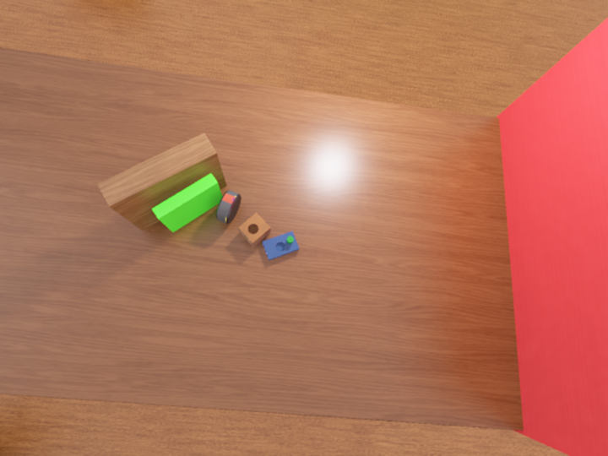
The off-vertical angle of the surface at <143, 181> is 90 degrees.
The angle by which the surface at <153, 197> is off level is 90 degrees.
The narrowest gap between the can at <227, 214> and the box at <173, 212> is 1.3 cm.
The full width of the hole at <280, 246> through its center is 2.6 cm.
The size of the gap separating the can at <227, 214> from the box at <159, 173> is 3.5 cm.
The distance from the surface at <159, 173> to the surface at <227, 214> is 18.7 cm.
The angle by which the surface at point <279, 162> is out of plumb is 90 degrees.
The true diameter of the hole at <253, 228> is 2.8 cm.
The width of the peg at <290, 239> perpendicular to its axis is 1.7 cm.
